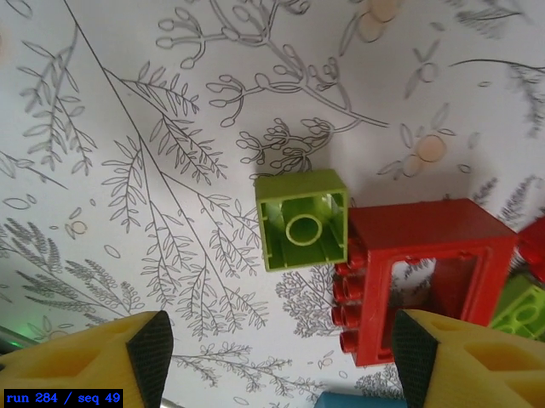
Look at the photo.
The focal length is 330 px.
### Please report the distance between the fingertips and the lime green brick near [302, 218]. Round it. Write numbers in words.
five centimetres

